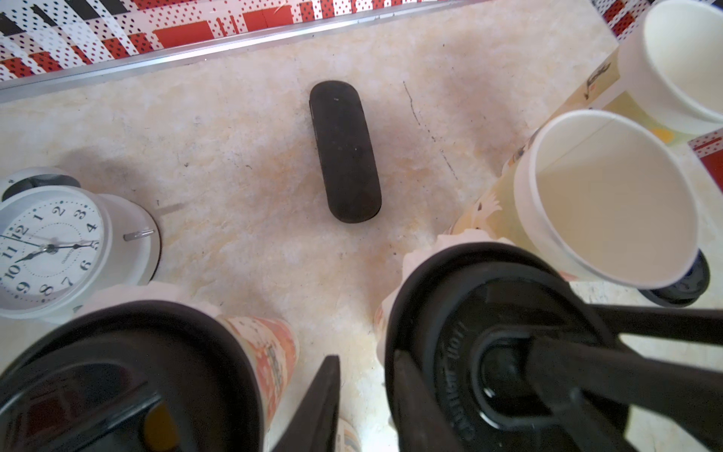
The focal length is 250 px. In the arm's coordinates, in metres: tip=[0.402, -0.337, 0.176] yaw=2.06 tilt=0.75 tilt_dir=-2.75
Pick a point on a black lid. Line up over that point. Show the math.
Black lid: pixel (141, 353)
Going straight down, the gripper lands at: (351, 324)
Error right in the image ≈ -0.070 m
Error up in the image ≈ 0.008 m, ignoring height (the point only appears below the landing spot because of the viewpoint)
Image right, in the arm's axes = (cos(yaw), sin(yaw)) = (cos(2.06), sin(2.06)) = (-0.470, 0.883)
Image up, in the arm's axes = (-sin(yaw), cos(yaw)) = (-0.883, -0.470)
Move = error right × image right + error up × image up = -0.070 × (-0.470, 0.883) + 0.008 × (-0.883, -0.470) = (0.026, -0.066) m
Target = tip + move = (0.402, -0.337) + (0.026, -0.066) = (0.428, -0.403) m
Length of the move = √(0.026² + (-0.066)²) = 0.071 m
Lined up before the move (within 0.02 m)? 0.071 ≥ 0.02, so no
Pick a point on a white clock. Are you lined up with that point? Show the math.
White clock: pixel (79, 239)
Going straight down, the gripper lands at: (351, 324)
Error right in the image ≈ -0.234 m
Error up in the image ≈ 0.070 m
Image right, in the arm's axes = (cos(yaw), sin(yaw)) = (cos(2.06), sin(2.06)) = (-0.470, 0.883)
Image up, in the arm's axes = (-sin(yaw), cos(yaw)) = (-0.883, -0.470)
Move = error right × image right + error up × image up = -0.234 × (-0.470, 0.883) + 0.070 × (-0.883, -0.470) = (0.048, -0.240) m
Target = tip + move = (0.402, -0.337) + (0.048, -0.240) = (0.450, -0.577) m
Length of the move = √(0.048² + (-0.240)²) = 0.245 m
Lined up (within 0.02 m)? 0.245 ≥ 0.02, so no
